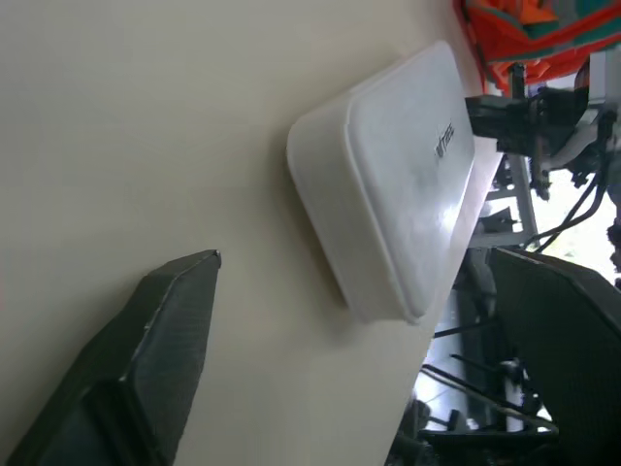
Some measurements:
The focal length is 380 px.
Based on this photo, what's the distance between point [412, 238] and point [300, 300] in cm? Tell me briefly.
roughly 4.2 cm
Judge whether point [276, 273] lies more than 8.3 cm away from the camera.
yes
What's the range from the camera to point [66, 114] in cm? Answer in a sentence.
That's 7.9 cm.
If you measured straight from point [42, 342] to point [276, 273] with a ruler, what would you get in cm? Tell me briefly.
Somewhere around 6.4 cm.
Please determine how far apart point [7, 400] and point [319, 149] are. (in cm) Tell me briefly.
8.7 cm or so.
Can you see whether point [42, 342] or point [412, 238] is farther from the camera? Answer in a sentence.
Point [412, 238], it's more distant.
What is the distance between the camera and point [300, 300] in cm? Tell me briefly.
Depth: 12.9 cm.
